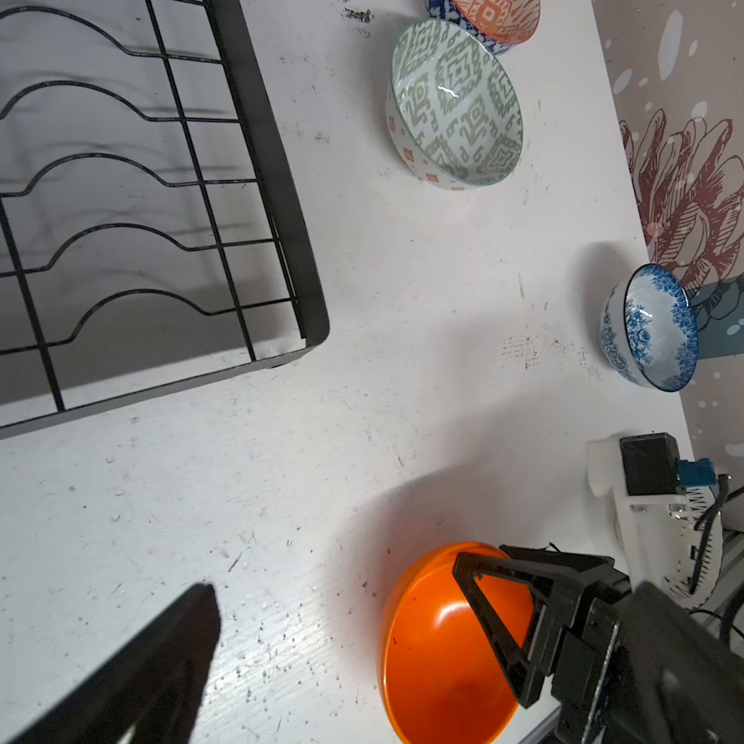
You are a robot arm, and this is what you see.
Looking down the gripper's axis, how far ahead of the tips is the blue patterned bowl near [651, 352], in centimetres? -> Approx. 33.9cm.
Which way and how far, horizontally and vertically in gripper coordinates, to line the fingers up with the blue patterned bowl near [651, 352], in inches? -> 9.9in right, 4.0in down.
